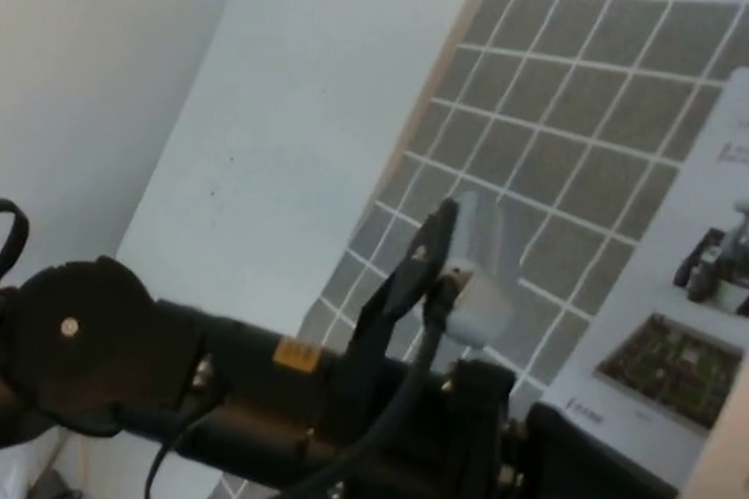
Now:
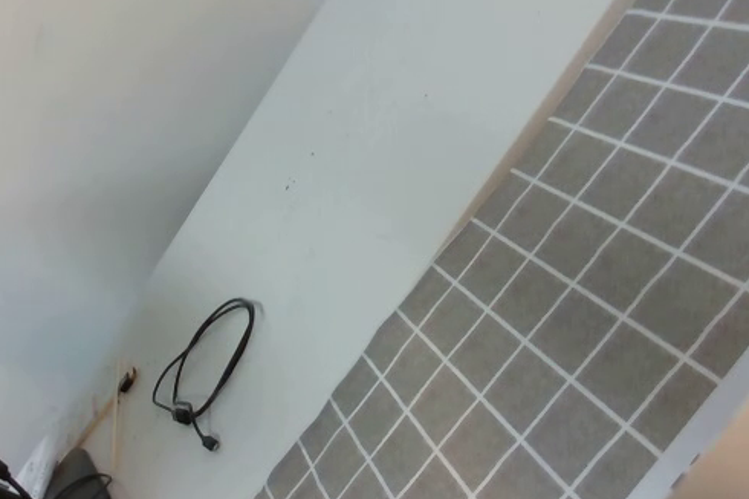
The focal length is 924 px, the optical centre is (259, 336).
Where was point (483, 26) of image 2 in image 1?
[368, 16]
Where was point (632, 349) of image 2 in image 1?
[519, 304]
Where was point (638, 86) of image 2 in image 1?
[502, 60]
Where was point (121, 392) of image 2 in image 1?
hidden
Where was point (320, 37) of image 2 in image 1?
[225, 41]
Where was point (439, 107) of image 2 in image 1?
[337, 98]
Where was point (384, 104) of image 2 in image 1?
[288, 101]
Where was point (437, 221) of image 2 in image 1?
[346, 207]
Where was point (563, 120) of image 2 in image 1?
[443, 98]
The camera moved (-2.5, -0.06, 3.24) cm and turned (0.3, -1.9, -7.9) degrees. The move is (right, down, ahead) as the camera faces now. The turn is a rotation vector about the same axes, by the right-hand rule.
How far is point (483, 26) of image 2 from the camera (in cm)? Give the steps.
Same point in image 1: (368, 16)
Lens distortion: small
Without the rotation = (368, 16) rotated by (-0.3, 1.9, 7.9) degrees = (442, 40)
Shift in x = 442 − 483 = -41 px
Pixels from centre = 442 − 259 = 183 px
Depth = (focal length × move right − pixels from centre × move ahead) / shift = (924 × (-2.5) − 183 × 3.24) / (-41) = (-2310 − 592.92) / (-41) = -2902.92 / (-41) = 70.8 cm
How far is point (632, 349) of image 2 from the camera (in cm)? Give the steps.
Same point in image 1: (519, 304)
Lens distortion: small
Without the rotation = (519, 304) rotated by (-0.3, 1.9, 7.9) degrees = (554, 347)
Shift in x = 554 − 632 = -78 px
Pixels from centre = 554 − 259 = 295 px
Depth = (focal length × move right − pixels from centre × move ahead) / shift = (924 × (-2.5) − 295 × 3.24) / (-78) = (-2310 − 955.8) / (-78) = -3265.8 / (-78) = 41.9 cm
